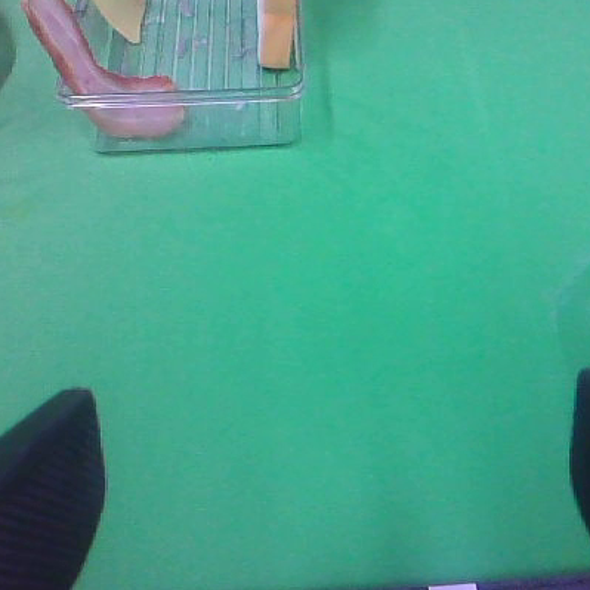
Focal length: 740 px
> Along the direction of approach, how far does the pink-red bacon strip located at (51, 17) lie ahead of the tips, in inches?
12.1
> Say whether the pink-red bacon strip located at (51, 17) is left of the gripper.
yes
